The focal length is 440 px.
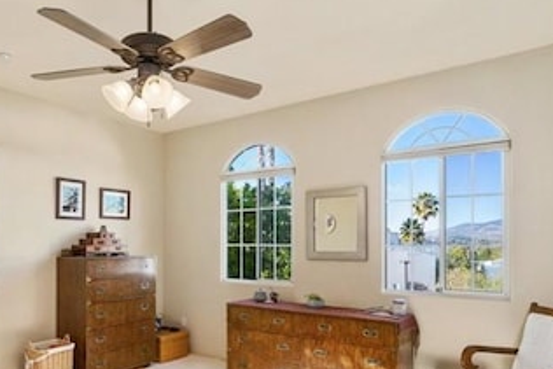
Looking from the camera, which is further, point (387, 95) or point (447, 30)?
point (387, 95)

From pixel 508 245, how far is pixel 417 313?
839 mm

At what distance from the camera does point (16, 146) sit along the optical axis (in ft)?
12.5

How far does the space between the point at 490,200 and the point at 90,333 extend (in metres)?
3.57

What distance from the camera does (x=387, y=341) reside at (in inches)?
134

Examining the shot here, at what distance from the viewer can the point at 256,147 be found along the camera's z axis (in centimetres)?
495

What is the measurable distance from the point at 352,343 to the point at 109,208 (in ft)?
9.46

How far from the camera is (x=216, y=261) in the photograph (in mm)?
4921

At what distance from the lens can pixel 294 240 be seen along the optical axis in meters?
4.50

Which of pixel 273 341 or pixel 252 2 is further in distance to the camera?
pixel 273 341

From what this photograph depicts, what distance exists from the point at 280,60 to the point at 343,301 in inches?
86.0

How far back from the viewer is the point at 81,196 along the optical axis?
437 cm

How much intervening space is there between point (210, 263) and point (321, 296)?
1.38 meters

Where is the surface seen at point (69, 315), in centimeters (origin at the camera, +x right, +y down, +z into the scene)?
(-200, 126, 385)

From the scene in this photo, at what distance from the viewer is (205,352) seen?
4833mm

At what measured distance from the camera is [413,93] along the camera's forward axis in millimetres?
4086

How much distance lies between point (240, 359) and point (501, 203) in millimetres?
2523

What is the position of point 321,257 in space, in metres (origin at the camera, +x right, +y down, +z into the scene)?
(0.39, 0.73, 4.31)

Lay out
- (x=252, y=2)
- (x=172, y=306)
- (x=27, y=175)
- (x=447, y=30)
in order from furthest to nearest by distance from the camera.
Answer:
(x=172, y=306) > (x=27, y=175) > (x=447, y=30) > (x=252, y=2)

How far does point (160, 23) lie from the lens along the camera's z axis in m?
2.86

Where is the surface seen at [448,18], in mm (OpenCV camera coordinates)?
(1010, -981, 3128)

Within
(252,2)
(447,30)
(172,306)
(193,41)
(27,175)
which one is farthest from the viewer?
(172,306)

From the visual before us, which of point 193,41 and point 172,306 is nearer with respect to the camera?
point 193,41
